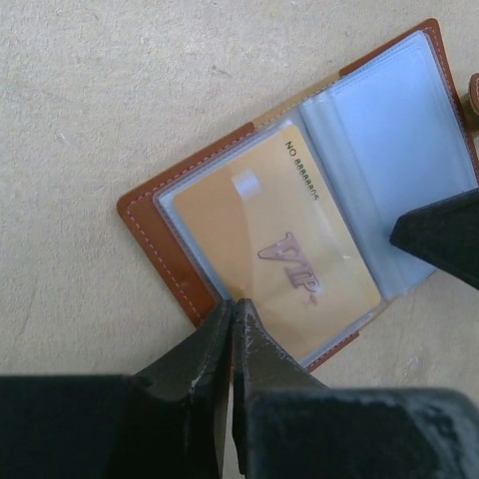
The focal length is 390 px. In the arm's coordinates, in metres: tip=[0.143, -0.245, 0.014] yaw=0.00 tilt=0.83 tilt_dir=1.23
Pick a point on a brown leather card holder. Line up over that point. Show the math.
Brown leather card holder: pixel (190, 269)
Where the gripper would land: (227, 303)
Error right in the picture ≈ -0.015 m
Error up in the picture ≈ 0.014 m
Picture right, in the arm's axes = (cos(yaw), sin(yaw)) = (cos(0.00), sin(0.00)) = (1.000, 0.000)
Picture up, in the arm's axes = (-sin(yaw), cos(yaw)) = (0.000, 1.000)
Move = error right × picture right + error up × picture up = -0.015 × (1.000, 0.000) + 0.014 × (0.000, 1.000) = (-0.015, 0.014) m
Target = tip + move = (0.143, -0.245) + (-0.015, 0.014) = (0.128, -0.231) m
Distance to move = √((-0.015)² + 0.014²) = 0.021 m
Lined up before the move (within 0.02 m)? 0.021 ≥ 0.02, so no
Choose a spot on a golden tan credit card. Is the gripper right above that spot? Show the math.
Golden tan credit card: pixel (275, 240)
Where the gripper would land: (227, 303)
Error right in the picture ≈ 0.018 m
Error up in the picture ≈ 0.025 m
Picture right, in the arm's axes = (cos(yaw), sin(yaw)) = (cos(0.00), sin(0.00)) = (1.000, 0.000)
Picture up, in the arm's axes = (-sin(yaw), cos(yaw)) = (0.000, 1.000)
Move = error right × picture right + error up × picture up = 0.018 × (1.000, 0.000) + 0.025 × (0.000, 1.000) = (0.018, 0.025) m
Target = tip + move = (0.143, -0.245) + (0.018, 0.025) = (0.161, -0.220) m
Distance to move = √(0.018² + 0.025²) = 0.031 m
Lined up (within 0.02 m)? 0.031 ≥ 0.02, so no
